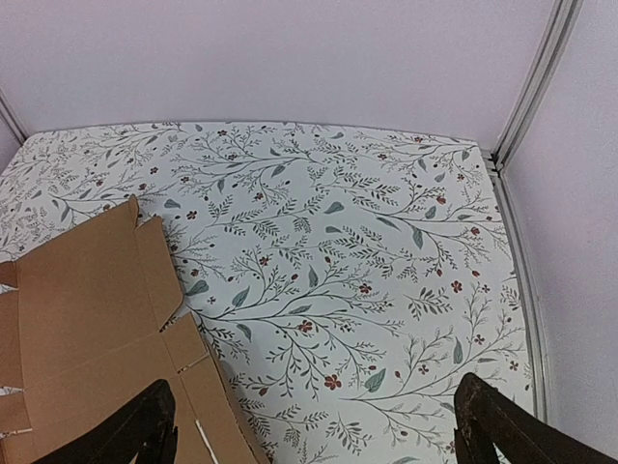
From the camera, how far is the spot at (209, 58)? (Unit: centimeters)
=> In this image, the depth of the spot at (209, 58) is roughly 50.5 cm.
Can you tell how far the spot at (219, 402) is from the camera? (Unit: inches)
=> Looking through the camera, the spot at (219, 402) is about 12.4 in away.
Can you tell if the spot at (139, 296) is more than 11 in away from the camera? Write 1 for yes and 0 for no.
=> 1
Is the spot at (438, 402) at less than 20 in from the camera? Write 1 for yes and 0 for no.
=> 1
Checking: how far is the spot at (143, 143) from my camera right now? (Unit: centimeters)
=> The z-distance from the camera to the spot at (143, 143) is 58.6 cm.
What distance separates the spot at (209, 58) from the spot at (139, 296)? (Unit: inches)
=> Between the spot at (209, 58) and the spot at (139, 296), the distance is 16.0 in.
